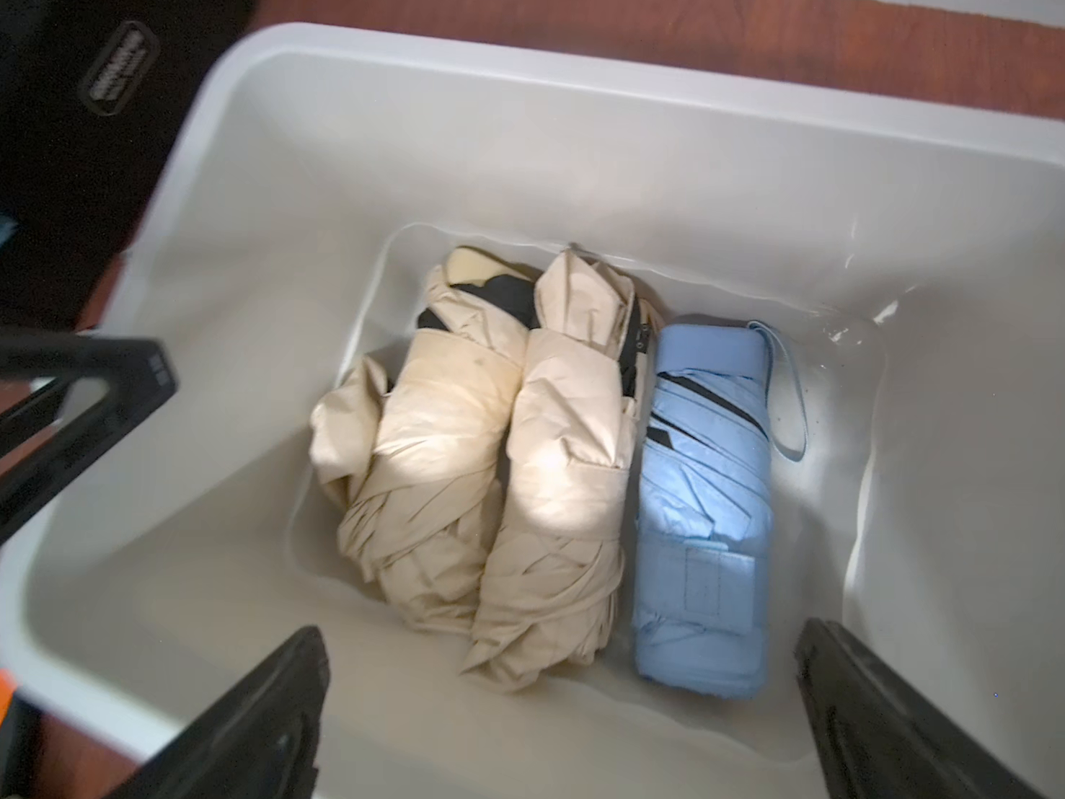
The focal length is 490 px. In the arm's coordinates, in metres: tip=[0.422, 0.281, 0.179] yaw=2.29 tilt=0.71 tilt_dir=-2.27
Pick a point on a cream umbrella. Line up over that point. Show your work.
Cream umbrella: at (553, 573)
Spot straight below the gripper: (613, 571)
Gap right in the image ≈ -0.024 m
Gap up in the image ≈ 0.001 m
Image right, in the arm's axes = (cos(yaw), sin(yaw)) = (cos(2.29), sin(2.29)) = (-0.659, 0.752)
Image up, in the arm's axes = (-sin(yaw), cos(yaw)) = (-0.752, -0.659)
Move = gap right × image right + gap up × image up = -0.024 × (-0.659, 0.752) + 0.001 × (-0.752, -0.659) = (0.015, -0.019) m
Goal = tip + move = (0.422, 0.281) + (0.015, -0.019) = (0.437, 0.262) m
Length of the move = √(0.015² + (-0.019)²) = 0.024 m
Lined up already (within 0.02 m)? 0.024 ≥ 0.02, so no
